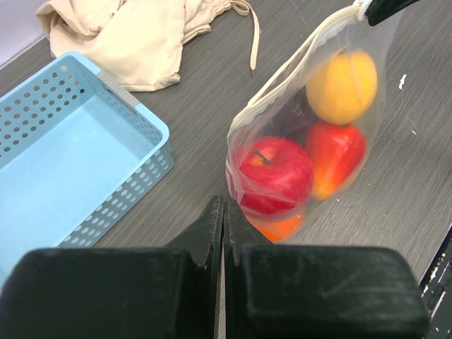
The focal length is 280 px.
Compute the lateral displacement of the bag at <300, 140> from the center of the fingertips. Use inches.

2.6 inches to the right.

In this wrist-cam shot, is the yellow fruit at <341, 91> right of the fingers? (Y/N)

Y.

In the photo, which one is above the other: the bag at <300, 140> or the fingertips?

The bag at <300, 140>.

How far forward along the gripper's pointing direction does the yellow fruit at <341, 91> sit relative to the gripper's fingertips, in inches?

Around 4.3 inches.

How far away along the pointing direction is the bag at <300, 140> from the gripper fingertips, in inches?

Around 3.7 inches.

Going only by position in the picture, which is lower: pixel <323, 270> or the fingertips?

Pixel <323, 270>.

